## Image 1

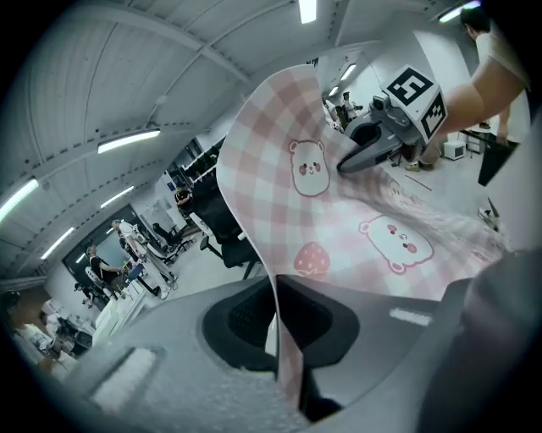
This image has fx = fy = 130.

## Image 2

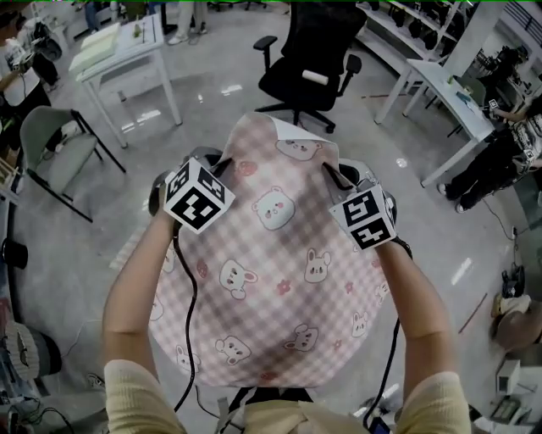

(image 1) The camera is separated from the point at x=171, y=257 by 10.9 ft.
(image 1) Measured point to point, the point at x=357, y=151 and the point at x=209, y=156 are 10.9 ft apart.
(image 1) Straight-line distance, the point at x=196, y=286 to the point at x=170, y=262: 7.6 ft.
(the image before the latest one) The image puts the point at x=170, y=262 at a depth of 10.1 ft.
